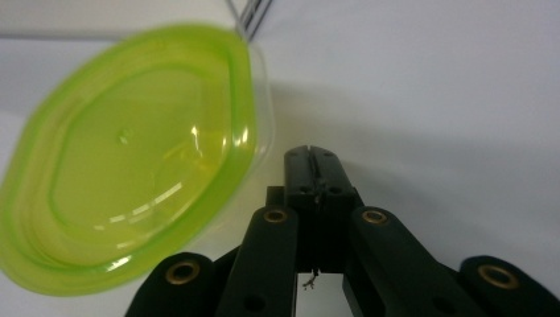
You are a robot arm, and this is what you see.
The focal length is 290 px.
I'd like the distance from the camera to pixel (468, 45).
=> 14.4 centimetres
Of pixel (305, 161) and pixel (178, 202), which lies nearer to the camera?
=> Pixel (305, 161)
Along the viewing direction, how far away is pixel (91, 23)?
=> 24.7 centimetres
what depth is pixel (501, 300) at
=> 5.0 centimetres
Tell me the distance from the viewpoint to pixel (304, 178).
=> 8.5 centimetres
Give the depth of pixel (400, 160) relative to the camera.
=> 12.9 centimetres
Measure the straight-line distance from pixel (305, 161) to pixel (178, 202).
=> 6.0 centimetres
